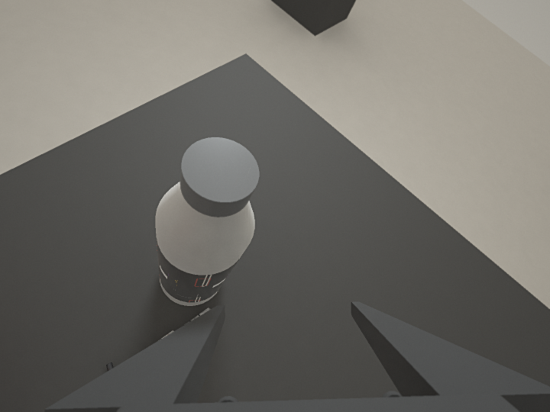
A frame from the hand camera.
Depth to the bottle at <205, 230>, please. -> Its depth is about 12.9 cm.
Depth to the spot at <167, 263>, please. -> Its depth is about 16.0 cm.
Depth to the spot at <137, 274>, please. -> Its depth is about 23.4 cm.
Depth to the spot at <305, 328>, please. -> Its depth is about 25.5 cm.
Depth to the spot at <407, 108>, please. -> Its depth is about 204.7 cm.
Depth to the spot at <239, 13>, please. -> Its depth is about 195.5 cm.
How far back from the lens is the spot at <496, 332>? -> 31.4 cm.
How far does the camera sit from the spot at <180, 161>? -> It's about 29.2 cm away.
